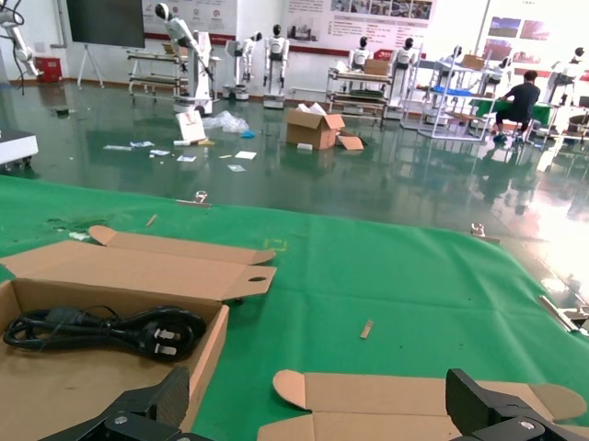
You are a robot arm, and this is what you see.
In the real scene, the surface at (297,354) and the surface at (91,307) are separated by 23.3cm, point to point.
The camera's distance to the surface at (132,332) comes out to 36.3cm.
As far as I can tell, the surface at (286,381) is 35.2cm from the camera.
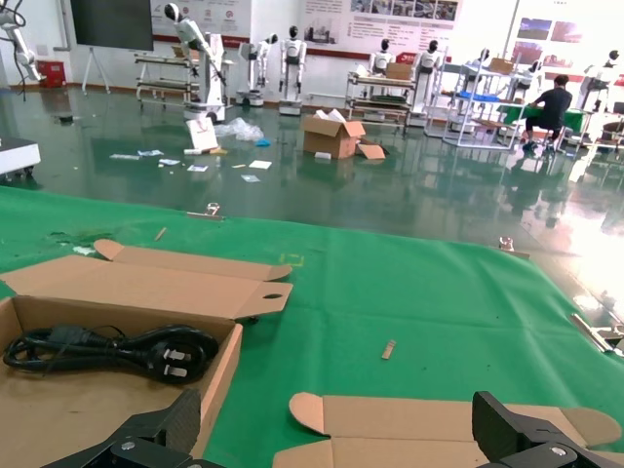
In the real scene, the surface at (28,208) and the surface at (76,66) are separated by 660.5cm, point to point.
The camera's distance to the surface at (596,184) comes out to 432.8cm.
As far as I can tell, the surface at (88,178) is 307.2cm from the camera.
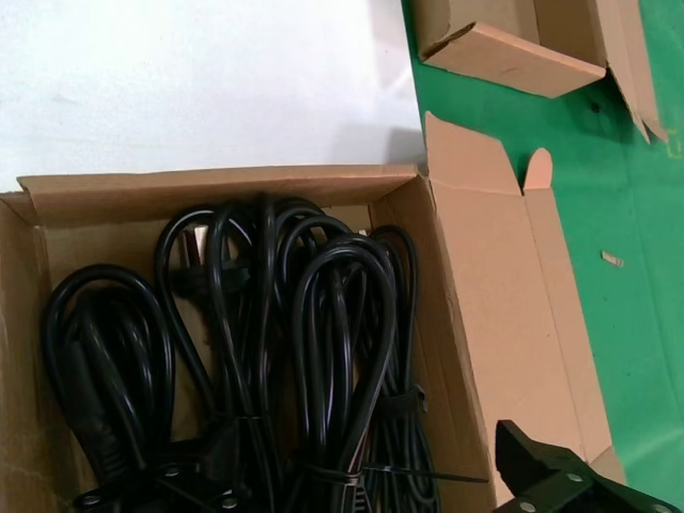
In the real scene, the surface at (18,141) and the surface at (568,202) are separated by 42.0cm, point to point.
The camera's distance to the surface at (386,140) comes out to 28.6cm.
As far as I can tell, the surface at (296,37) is 26.2cm from the camera.
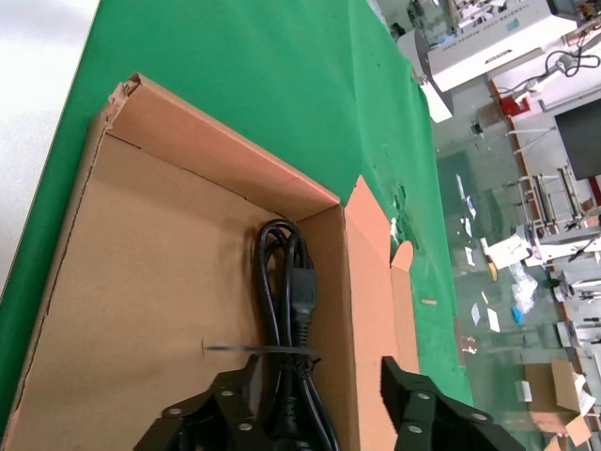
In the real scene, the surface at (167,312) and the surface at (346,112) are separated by 34.4cm, point to point.
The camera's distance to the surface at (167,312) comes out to 21.2cm.
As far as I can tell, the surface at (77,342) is 17.2cm from the camera.
